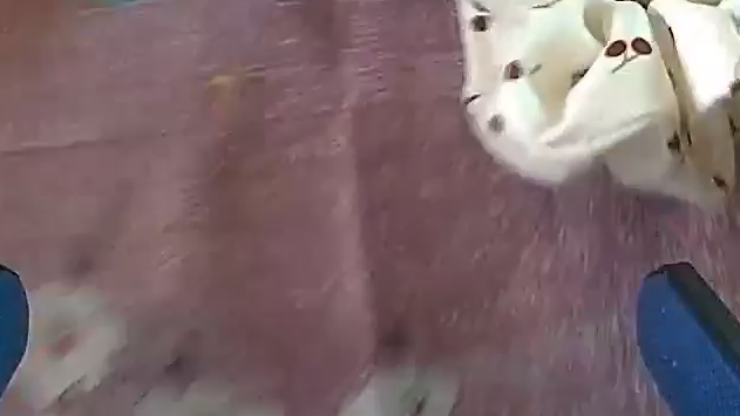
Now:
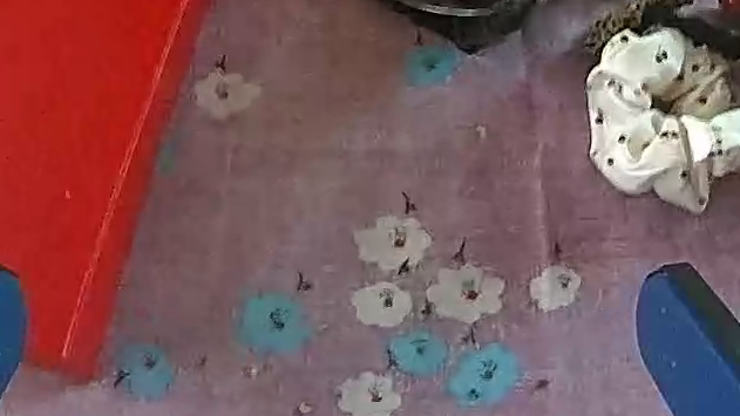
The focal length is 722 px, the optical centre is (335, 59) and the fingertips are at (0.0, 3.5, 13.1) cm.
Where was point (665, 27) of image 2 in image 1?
out of view
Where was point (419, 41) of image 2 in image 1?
out of view
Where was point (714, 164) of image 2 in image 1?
out of view
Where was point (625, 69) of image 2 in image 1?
out of view
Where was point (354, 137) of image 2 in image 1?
out of view
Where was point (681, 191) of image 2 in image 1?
[672, 174]
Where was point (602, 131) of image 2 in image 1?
[486, 47]
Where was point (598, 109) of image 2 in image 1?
[474, 2]
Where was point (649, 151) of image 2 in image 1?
[584, 92]
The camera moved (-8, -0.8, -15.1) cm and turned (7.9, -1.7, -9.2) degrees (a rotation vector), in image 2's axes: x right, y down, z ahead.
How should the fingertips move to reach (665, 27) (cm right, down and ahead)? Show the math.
Same point in image 1: out of view, so can't triangulate
Depth ≈ 28.7 cm
Right of the camera ≈ 14.2 cm
Down from the camera ≈ -1.4 cm
From the fingertips = (right, down, depth) - fingertips = (14.2, -1.4, 28.7) - (0.0, 3.5, 13.1) = (14.2, -4.9, 15.6) cm
If I closed now, would that point be between the fingertips? no
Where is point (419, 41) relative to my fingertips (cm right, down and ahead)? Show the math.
Same point in image 1: out of view, so can't triangulate
Depth ≈ 32.1 cm
Right of the camera = (x - centre x) * depth / focal length = (419 - 335) * 32.1 / 722 = 3.7 cm
Down from the camera = (y - centre y) * depth / focal length = (41 - 59) * 32.1 / 722 = -0.8 cm
From the fingertips = (right, down, depth) - fingertips = (3.7, -0.8, 32.1) - (0.0, 3.5, 13.1) = (3.7, -4.3, 19.0) cm
If I closed now, would that point be between the fingertips? no
